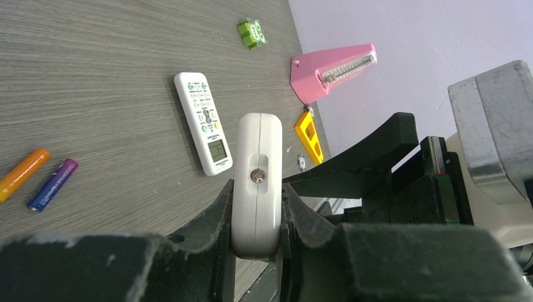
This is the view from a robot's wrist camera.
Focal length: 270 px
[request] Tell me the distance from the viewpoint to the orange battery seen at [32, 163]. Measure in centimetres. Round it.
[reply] 19 centimetres.
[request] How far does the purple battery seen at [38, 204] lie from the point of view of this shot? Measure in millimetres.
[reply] 190 millimetres.
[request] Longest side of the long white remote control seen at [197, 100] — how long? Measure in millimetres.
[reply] 130 millimetres.
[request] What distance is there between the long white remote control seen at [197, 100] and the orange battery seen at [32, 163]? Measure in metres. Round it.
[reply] 0.18 metres.
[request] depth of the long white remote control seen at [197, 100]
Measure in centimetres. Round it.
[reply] 34 centimetres.
